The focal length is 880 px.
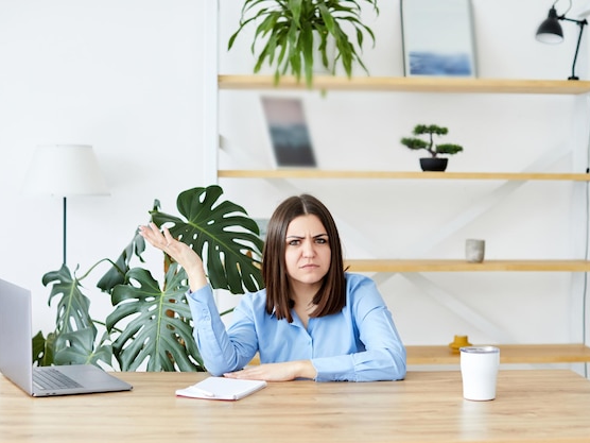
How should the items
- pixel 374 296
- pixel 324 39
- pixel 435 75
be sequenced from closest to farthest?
pixel 324 39 < pixel 374 296 < pixel 435 75

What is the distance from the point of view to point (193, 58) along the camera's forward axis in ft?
12.6

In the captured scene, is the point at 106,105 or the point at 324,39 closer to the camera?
the point at 324,39

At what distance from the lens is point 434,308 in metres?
3.93

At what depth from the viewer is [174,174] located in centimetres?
386

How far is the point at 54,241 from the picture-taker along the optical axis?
12.6 feet

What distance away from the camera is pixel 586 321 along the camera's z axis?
3950 millimetres

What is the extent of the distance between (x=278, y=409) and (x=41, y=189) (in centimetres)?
212

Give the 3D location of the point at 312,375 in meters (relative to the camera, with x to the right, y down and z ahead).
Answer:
(0.04, 0.35, 1.97)

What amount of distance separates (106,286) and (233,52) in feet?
4.38

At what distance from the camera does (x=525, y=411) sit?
1.69 meters

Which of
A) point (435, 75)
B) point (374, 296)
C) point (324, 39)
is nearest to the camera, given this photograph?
point (324, 39)

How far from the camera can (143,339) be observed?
8.52 feet

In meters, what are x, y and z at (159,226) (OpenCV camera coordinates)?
(-0.42, 0.02, 2.74)

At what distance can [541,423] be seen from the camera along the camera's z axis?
5.27ft

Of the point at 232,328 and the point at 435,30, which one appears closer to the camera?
the point at 232,328

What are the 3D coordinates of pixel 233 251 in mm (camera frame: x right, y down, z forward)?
(-194, 94, 2791)

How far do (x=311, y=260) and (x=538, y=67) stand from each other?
7.09ft

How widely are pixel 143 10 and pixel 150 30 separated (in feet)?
0.30

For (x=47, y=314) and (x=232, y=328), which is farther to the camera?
(x=47, y=314)

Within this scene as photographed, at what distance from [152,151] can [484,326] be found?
165 centimetres

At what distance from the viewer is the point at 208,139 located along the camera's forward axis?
3485 millimetres

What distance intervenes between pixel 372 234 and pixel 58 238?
4.53 feet
